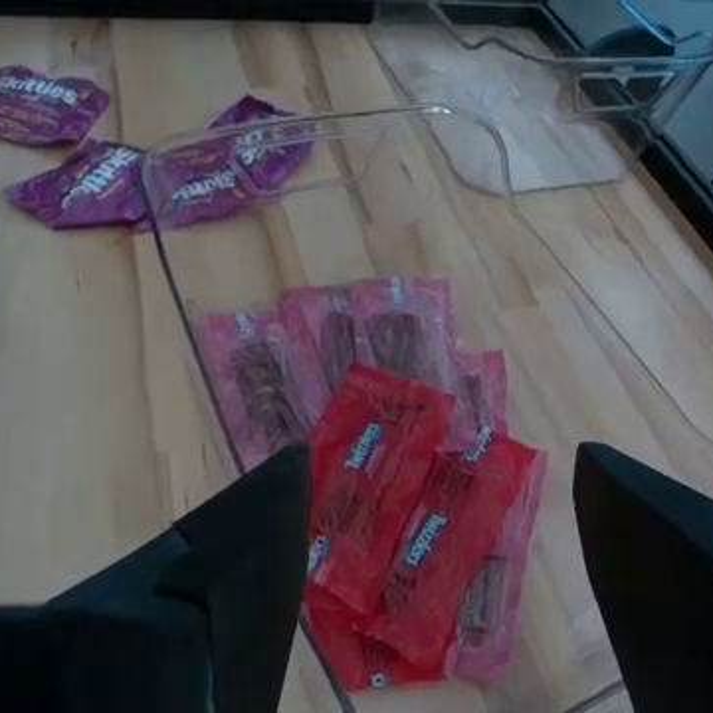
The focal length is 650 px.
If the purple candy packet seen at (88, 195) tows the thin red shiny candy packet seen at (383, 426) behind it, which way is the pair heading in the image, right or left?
left
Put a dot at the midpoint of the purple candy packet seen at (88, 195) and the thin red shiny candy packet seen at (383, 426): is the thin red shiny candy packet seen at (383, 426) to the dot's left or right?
right
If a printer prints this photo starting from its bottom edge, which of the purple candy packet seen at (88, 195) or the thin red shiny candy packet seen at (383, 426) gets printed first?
the thin red shiny candy packet
